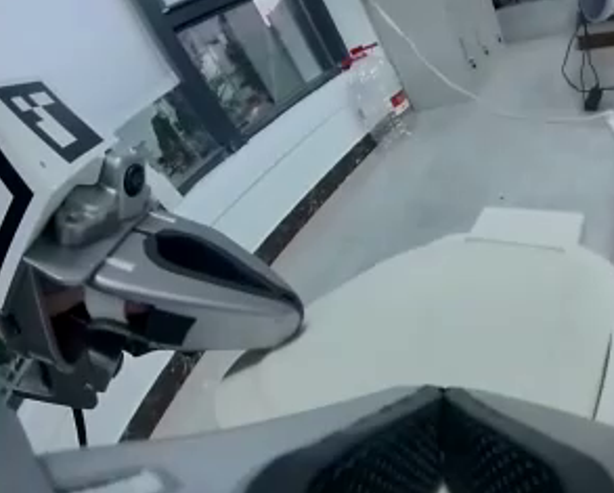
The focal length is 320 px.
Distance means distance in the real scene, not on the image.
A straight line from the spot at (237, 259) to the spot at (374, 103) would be 146.7 cm long.
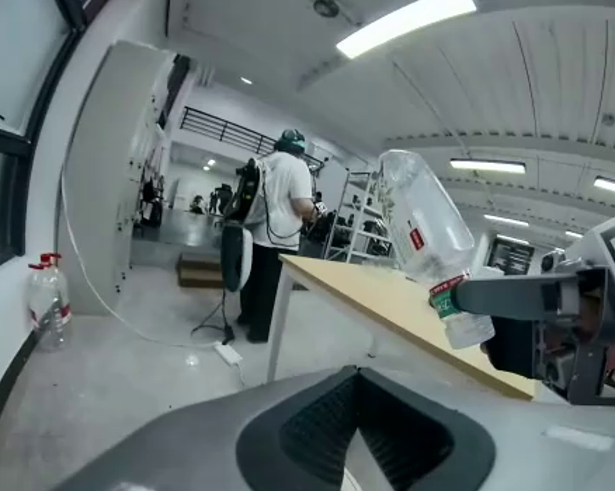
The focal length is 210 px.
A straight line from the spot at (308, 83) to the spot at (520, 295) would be 337.0 cm long.
